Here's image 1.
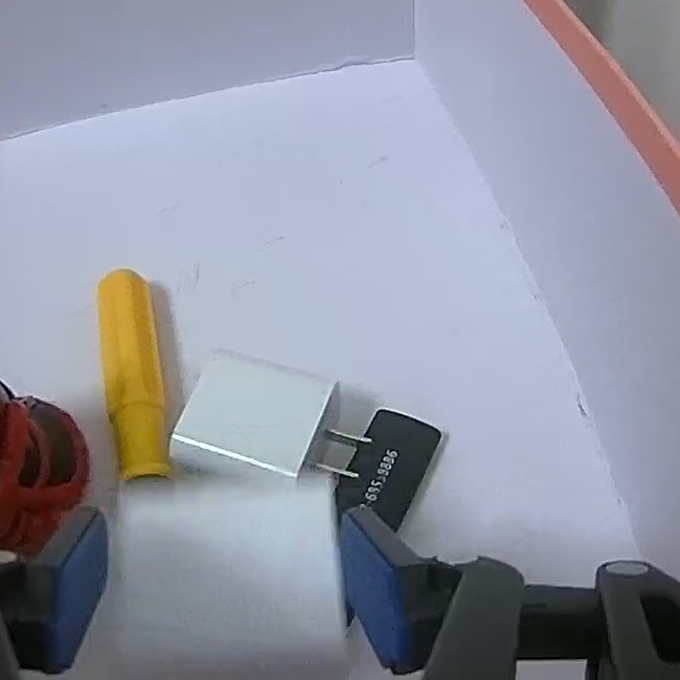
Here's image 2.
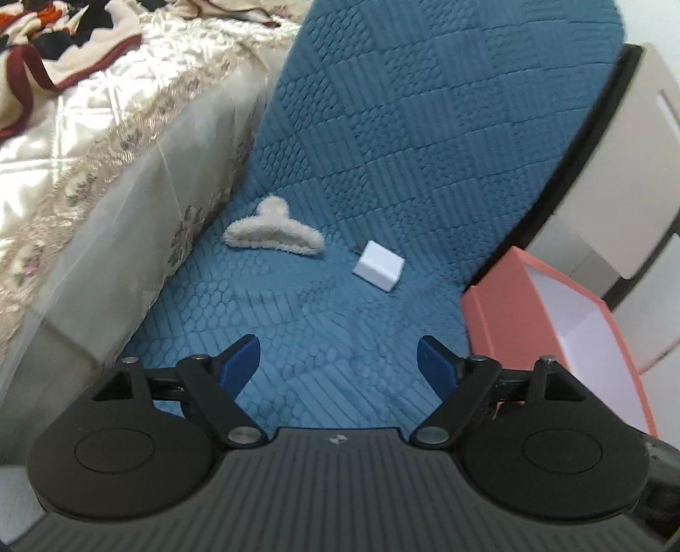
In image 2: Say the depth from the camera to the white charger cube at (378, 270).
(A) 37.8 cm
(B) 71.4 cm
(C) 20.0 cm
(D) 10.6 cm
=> A
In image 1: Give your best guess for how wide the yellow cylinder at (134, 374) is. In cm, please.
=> 2.2 cm
